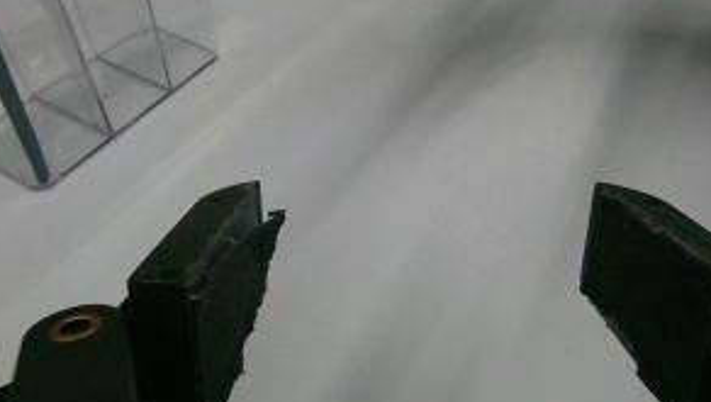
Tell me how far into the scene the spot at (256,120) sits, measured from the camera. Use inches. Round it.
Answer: 11 inches
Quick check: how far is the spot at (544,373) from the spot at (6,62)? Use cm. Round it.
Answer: 24 centimeters
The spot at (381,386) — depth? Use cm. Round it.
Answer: 20 centimeters
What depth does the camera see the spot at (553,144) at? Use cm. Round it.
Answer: 28 centimeters
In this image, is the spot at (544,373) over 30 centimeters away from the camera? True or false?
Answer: False
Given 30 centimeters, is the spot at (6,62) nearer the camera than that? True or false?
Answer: True
